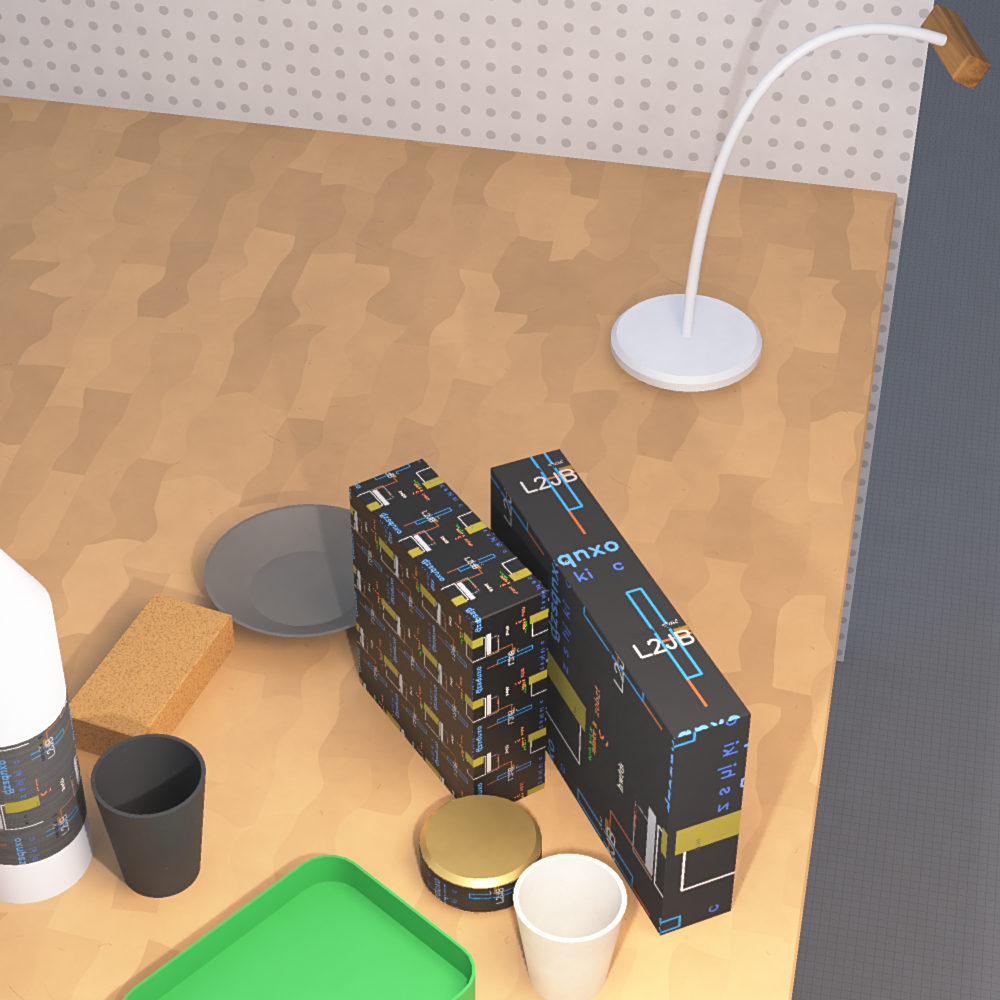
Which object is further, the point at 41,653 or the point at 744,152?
the point at 744,152

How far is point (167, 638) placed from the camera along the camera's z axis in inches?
67.95

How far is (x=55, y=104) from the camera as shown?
7.868 feet

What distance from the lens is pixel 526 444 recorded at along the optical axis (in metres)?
1.961

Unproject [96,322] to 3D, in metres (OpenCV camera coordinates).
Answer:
(-0.372, -0.164, 2.098)

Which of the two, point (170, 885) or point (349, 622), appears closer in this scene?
point (170, 885)

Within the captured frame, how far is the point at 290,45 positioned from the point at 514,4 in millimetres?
241

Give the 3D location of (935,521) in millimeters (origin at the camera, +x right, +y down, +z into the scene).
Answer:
(551, 27, 2879)

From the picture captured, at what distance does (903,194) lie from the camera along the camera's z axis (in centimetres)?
226.8

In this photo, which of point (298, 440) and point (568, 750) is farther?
point (298, 440)

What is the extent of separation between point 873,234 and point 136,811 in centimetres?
99.6

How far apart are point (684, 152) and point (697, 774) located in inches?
38.73

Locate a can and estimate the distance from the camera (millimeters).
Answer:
(478, 852), 1563 millimeters

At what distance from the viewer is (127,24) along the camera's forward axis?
91.53 inches

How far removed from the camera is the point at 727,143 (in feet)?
6.320

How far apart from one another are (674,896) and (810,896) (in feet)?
3.020

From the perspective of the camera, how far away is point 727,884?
1.547 metres

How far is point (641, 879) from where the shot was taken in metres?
1.557
